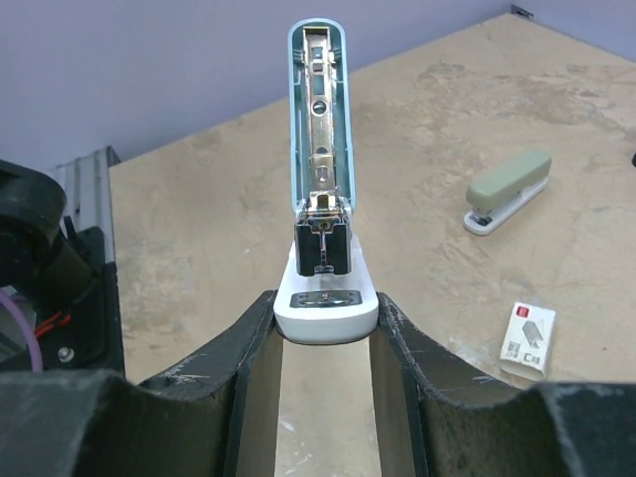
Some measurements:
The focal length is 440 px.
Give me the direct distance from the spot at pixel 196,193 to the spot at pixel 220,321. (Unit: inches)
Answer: Around 8.3 in.
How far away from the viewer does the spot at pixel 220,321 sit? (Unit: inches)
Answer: It's roughly 16.1 in from the lens.
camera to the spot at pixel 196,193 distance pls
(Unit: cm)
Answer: The camera is 55.9 cm from the spot at pixel 196,193.
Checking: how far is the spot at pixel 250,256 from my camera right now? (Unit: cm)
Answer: 46.1 cm, roughly.
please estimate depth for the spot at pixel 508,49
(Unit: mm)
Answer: Roughly 649 mm.
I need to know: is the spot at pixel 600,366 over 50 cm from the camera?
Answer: No.
